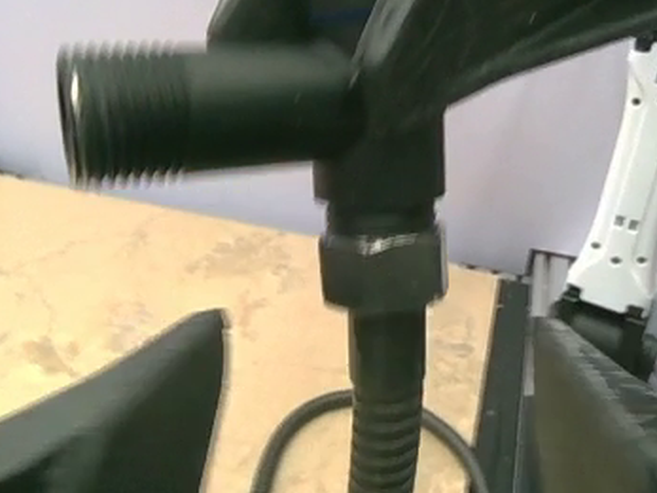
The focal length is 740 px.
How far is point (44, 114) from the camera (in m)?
0.96
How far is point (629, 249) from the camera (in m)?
0.54
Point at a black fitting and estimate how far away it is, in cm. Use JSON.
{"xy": [152, 110], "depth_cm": 10.3}
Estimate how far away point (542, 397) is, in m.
0.12
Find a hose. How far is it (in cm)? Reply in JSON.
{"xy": [334, 402], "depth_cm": 64.1}
